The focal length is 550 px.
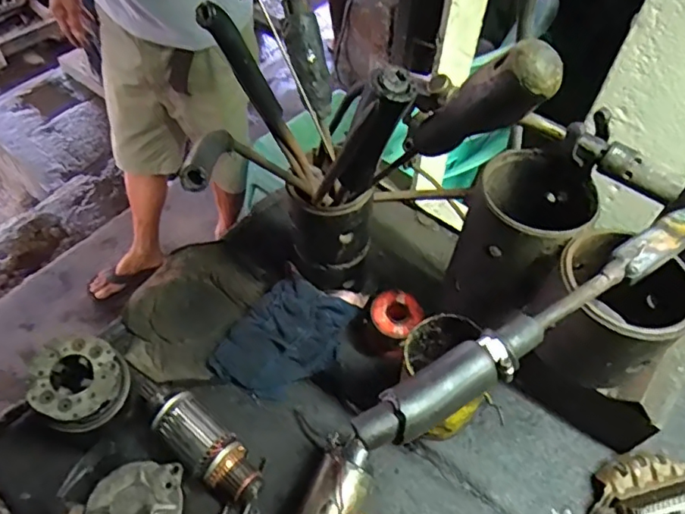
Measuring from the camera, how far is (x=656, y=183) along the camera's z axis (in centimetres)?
39.7

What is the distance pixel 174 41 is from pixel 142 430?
0.748 metres

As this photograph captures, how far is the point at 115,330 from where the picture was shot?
57.8 cm

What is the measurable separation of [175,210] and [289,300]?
52.45 inches

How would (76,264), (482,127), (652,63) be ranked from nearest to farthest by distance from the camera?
(482,127) < (652,63) < (76,264)

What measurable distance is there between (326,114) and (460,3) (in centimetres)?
14.7

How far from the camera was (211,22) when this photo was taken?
0.355m

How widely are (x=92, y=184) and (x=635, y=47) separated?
6.715 ft

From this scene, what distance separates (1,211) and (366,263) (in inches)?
96.34

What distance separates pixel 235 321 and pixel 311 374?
99 millimetres

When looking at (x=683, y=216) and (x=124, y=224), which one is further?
(x=124, y=224)

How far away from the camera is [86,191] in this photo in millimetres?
2152

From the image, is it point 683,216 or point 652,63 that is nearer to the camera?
point 683,216

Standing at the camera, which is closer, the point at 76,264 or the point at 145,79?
the point at 145,79

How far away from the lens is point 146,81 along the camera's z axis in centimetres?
108.7

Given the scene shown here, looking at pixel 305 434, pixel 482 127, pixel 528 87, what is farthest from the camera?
pixel 305 434

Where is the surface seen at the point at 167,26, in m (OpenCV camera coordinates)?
(-0.315, -0.412, 0.970)

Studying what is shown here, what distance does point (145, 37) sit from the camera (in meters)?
0.993

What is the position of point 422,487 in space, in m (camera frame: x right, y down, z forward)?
(0.074, 0.215, 0.512)

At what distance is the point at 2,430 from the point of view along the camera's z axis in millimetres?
514

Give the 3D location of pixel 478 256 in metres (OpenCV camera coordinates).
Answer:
(0.111, 0.000, 0.453)

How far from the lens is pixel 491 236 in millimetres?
423

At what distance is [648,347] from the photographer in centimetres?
35.2
